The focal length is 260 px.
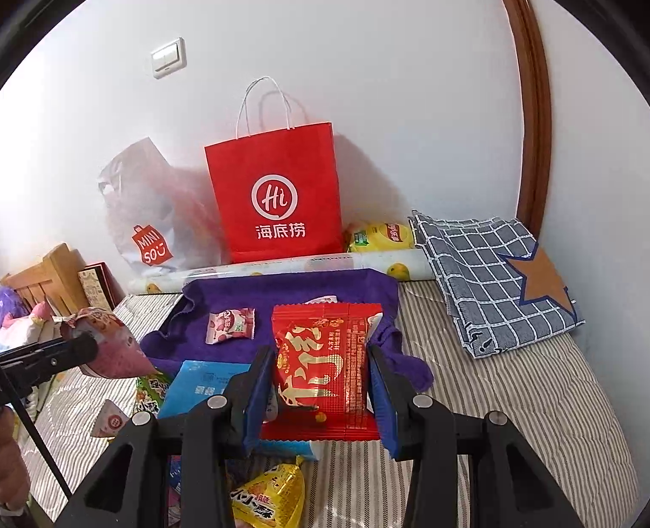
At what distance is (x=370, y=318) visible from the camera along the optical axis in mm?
115

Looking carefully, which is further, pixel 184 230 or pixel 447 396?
pixel 184 230

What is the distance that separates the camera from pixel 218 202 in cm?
45.4

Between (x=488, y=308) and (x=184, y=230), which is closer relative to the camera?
(x=488, y=308)

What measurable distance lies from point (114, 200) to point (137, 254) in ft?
0.474

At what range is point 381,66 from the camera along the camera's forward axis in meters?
0.397

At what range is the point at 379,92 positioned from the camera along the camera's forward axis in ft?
1.405

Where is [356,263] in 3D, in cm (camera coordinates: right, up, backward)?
(5.4, 0.1, -43.9)

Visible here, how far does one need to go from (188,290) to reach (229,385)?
15.71 inches

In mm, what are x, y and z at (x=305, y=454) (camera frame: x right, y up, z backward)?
(-16, -164, -182)

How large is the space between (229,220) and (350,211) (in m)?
0.257

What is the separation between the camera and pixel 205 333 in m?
0.366

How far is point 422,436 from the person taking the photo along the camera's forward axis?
60mm

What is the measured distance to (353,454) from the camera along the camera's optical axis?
0.198 metres

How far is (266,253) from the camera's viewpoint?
500mm

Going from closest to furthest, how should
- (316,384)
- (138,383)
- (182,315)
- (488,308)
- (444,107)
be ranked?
1. (316,384)
2. (138,383)
3. (488,308)
4. (182,315)
5. (444,107)

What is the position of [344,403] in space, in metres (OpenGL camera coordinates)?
(0.008, -0.053, -0.090)

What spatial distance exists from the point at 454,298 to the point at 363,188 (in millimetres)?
312

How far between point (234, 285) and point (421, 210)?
42.3cm

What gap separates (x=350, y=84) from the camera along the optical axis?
0.424 m

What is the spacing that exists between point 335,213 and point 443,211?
27.6 centimetres

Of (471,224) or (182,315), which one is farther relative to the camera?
(471,224)

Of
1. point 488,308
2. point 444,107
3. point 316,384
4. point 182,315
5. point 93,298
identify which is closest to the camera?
point 316,384
